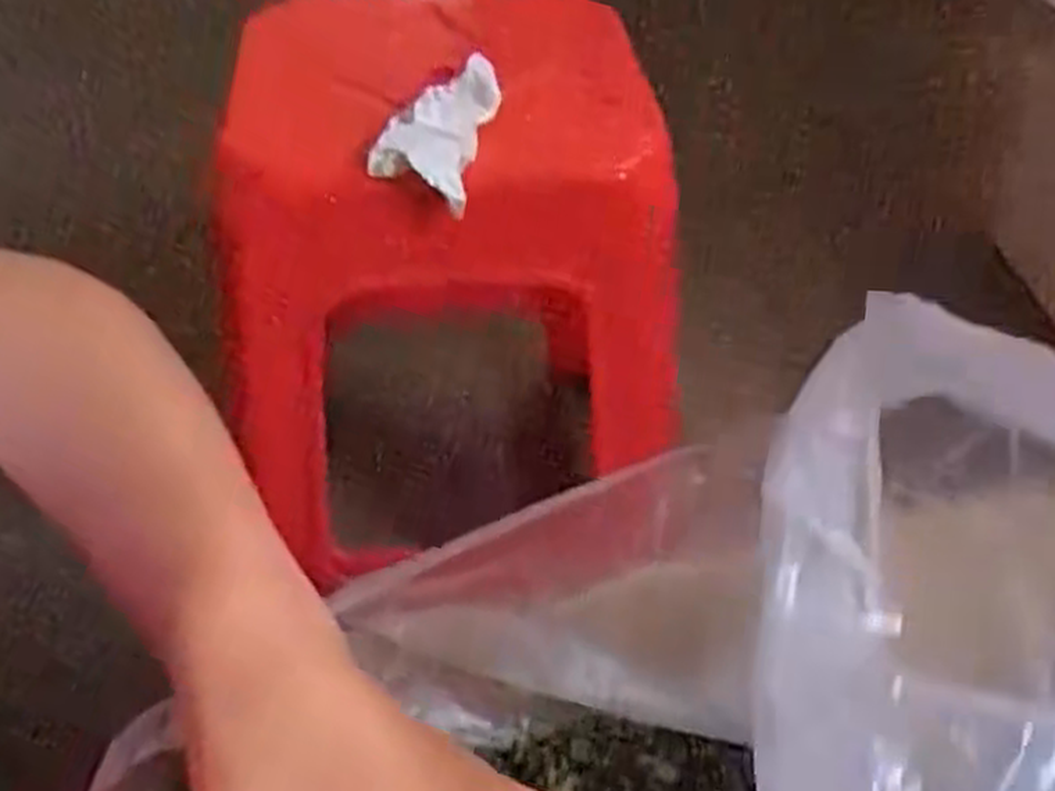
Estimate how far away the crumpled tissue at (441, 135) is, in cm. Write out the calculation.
Edge pixels: (480, 52), (419, 175)
Actual span ≈ 8.1 cm
Span in pixels = √((480 - 419)² + (175 - 52)²) = 137 px
Focal length ≈ 1020 px
Distance = focal length · actual span / span in pixels = 1020 · 8.1 / 137 = 60.3 cm
